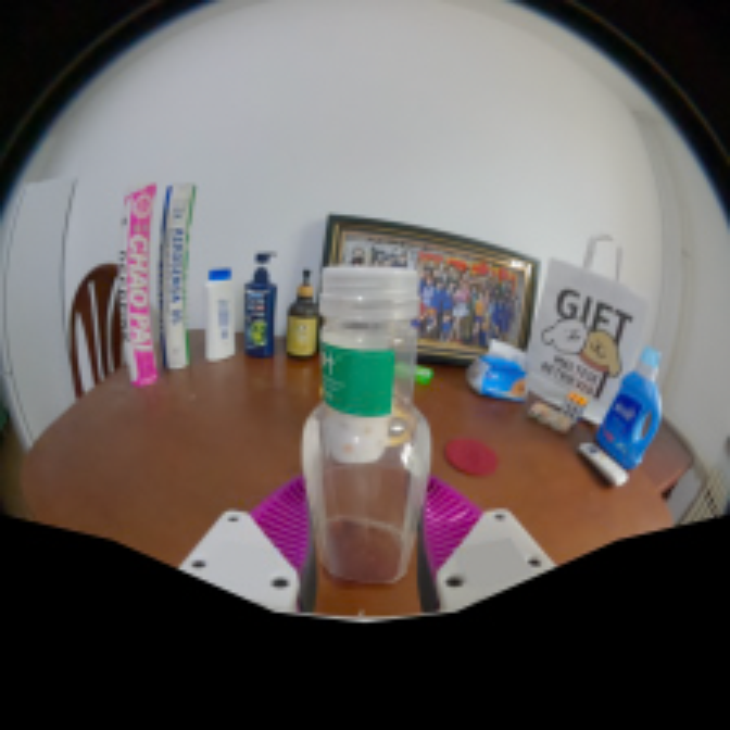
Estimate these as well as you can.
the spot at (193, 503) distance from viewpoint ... 9.6 inches
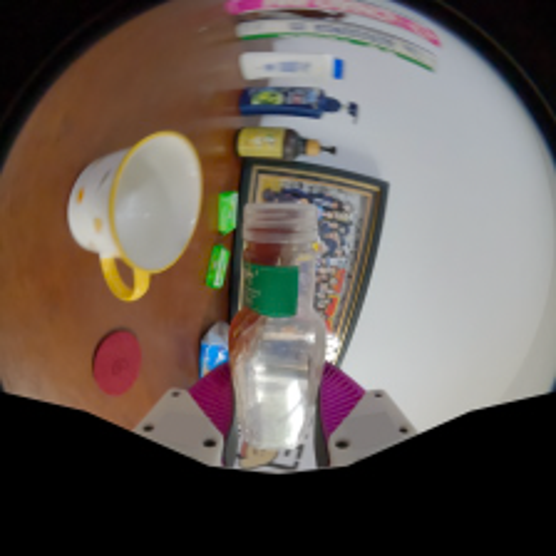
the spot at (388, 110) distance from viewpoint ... 15.6 inches
